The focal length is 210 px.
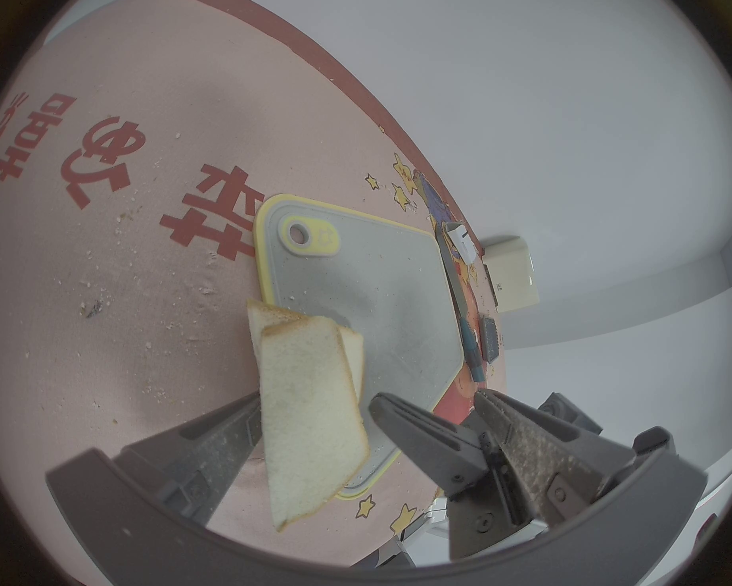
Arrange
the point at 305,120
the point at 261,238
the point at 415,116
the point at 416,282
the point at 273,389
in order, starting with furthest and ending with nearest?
the point at 415,116
the point at 416,282
the point at 305,120
the point at 261,238
the point at 273,389

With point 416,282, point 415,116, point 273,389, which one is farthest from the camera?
point 415,116

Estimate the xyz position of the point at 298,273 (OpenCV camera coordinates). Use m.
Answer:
(-0.040, -0.011, 0.118)

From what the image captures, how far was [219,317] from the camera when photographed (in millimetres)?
83

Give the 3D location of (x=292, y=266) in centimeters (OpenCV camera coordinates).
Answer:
(-4.3, -1.5, 11.6)

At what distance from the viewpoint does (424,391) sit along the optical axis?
20.3cm

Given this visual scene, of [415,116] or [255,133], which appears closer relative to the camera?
[255,133]

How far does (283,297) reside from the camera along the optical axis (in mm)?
109

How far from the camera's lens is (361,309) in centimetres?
15.4

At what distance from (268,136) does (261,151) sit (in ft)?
0.054

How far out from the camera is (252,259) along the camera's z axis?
0.328 ft

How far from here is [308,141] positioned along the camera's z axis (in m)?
0.141

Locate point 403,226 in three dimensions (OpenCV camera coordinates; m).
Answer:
(0.043, -0.079, 0.233)

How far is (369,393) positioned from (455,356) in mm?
190

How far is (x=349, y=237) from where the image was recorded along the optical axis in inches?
6.19

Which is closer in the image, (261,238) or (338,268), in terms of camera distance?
(261,238)

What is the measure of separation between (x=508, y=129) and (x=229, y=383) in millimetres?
556

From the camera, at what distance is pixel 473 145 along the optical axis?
352 mm

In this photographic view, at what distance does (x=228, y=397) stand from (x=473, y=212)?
0.669 metres

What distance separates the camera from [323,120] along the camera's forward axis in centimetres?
15.9

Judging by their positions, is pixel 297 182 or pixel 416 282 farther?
pixel 416 282

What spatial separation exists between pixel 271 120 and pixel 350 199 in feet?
0.296

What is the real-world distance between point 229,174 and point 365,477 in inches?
8.83
